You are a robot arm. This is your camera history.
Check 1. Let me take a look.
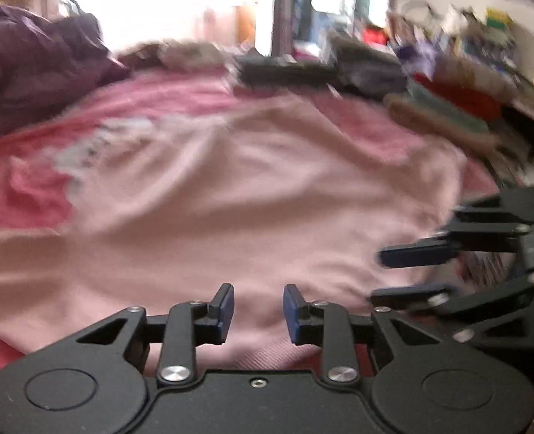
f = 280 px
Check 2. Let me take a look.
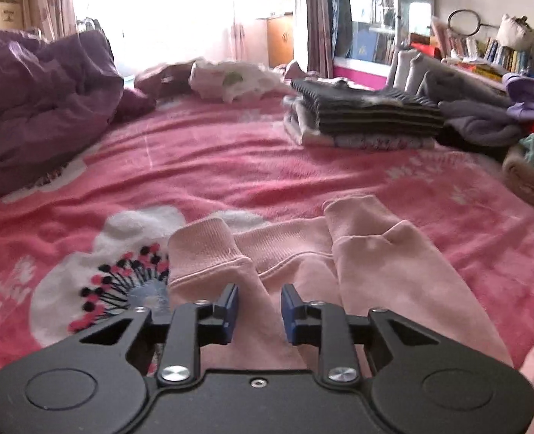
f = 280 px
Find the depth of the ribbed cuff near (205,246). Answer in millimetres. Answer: 172 mm
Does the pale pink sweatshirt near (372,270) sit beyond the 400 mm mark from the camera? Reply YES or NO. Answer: NO
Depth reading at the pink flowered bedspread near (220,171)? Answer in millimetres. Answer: 313 mm
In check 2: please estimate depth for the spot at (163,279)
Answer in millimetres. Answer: 191 mm
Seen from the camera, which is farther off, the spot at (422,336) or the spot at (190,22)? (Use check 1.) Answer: the spot at (190,22)
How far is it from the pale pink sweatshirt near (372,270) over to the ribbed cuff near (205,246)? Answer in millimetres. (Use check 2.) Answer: 108 mm
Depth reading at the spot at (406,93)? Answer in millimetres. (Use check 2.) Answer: 390 mm
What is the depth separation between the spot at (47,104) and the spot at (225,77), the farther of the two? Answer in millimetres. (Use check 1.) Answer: 190 mm
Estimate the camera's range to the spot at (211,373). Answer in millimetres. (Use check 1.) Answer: 59 mm
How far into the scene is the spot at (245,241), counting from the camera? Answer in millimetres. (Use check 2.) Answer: 211 mm
